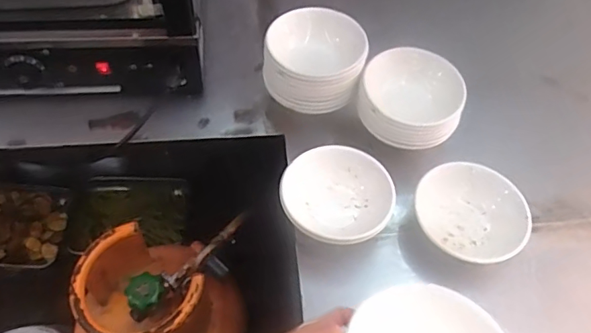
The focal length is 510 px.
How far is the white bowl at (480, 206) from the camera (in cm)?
68.0
